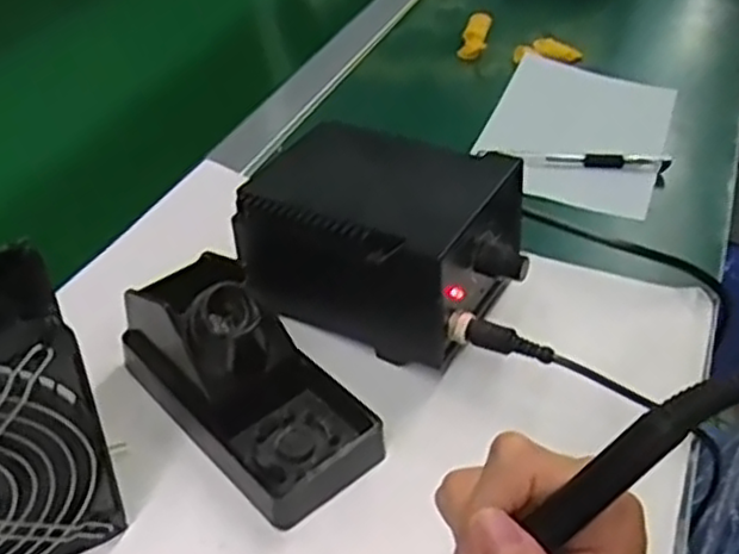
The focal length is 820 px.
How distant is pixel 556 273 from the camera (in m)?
0.533

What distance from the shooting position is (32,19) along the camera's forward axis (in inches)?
40.12

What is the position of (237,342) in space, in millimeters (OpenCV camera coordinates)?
(-67, 33, 421)

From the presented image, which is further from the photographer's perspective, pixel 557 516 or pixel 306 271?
pixel 306 271

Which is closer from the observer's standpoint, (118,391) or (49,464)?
(49,464)

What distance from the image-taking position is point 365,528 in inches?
15.95

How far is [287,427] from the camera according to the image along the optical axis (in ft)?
1.448

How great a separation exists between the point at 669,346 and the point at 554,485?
268 millimetres

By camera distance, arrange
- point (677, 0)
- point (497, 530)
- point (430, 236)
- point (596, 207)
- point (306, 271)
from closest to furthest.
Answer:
1. point (497, 530)
2. point (430, 236)
3. point (306, 271)
4. point (596, 207)
5. point (677, 0)

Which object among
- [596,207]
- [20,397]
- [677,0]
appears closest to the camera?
[20,397]

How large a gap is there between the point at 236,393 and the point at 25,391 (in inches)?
5.16

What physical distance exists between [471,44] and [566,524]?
23.24 inches

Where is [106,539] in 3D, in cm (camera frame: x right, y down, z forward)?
(-12.3, 12.3, 39.0)

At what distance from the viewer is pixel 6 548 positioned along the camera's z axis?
35.4 centimetres

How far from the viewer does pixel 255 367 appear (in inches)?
16.89

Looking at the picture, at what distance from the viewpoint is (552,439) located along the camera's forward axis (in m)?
0.466

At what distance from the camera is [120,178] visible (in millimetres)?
1131

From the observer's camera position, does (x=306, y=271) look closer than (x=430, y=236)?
No

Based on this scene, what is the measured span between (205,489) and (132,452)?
0.143 feet

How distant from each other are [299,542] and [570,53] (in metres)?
0.551

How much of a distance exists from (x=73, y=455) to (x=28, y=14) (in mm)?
838

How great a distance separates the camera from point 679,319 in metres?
0.510

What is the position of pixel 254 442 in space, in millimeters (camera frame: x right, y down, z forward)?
(-60, 87, 435)
